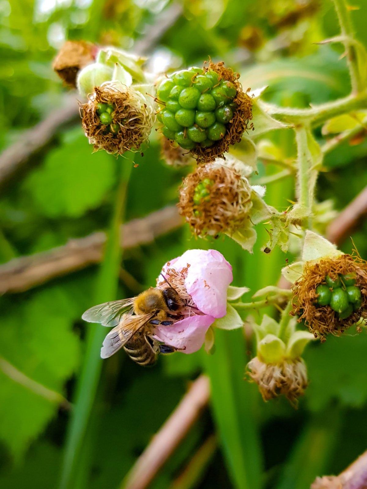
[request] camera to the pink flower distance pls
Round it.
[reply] ~10 cm
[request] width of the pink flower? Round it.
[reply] ~1 cm
